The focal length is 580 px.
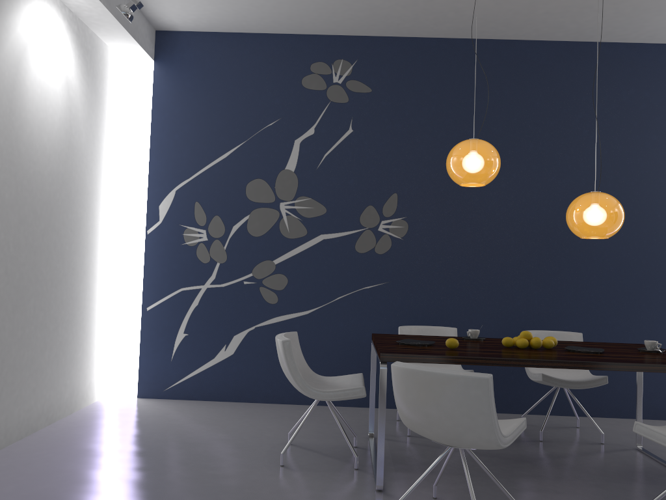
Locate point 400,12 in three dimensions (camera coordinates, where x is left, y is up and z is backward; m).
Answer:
(-0.58, 2.05, -4.97)

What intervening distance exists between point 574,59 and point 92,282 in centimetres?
487

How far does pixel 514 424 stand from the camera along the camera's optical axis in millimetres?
2900

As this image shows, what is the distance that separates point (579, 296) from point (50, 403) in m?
4.59

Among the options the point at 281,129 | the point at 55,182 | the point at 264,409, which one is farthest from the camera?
the point at 281,129

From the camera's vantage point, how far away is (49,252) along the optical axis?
4.30m

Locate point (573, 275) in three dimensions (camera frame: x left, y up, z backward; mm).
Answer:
(-2229, -238, -5350)

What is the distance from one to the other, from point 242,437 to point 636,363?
8.79 ft

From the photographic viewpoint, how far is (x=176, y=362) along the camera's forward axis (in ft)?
17.7

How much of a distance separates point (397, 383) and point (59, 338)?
2.97 meters

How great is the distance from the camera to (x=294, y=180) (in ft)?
17.9

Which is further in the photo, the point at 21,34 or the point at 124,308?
the point at 124,308

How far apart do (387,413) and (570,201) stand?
8.49 ft

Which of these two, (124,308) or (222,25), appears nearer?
(222,25)

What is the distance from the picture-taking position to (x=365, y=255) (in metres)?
5.41

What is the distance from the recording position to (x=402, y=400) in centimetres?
281

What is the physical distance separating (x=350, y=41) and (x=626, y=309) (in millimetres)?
3594

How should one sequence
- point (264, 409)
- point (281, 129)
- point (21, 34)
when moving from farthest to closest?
point (281, 129) > point (264, 409) > point (21, 34)

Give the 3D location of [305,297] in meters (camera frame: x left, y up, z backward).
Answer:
(0.26, -0.44, -5.40)

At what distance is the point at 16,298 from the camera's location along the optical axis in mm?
3890

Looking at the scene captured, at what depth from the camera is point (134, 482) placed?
3280mm

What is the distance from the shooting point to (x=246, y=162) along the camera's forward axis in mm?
5467

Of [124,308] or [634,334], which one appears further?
[124,308]
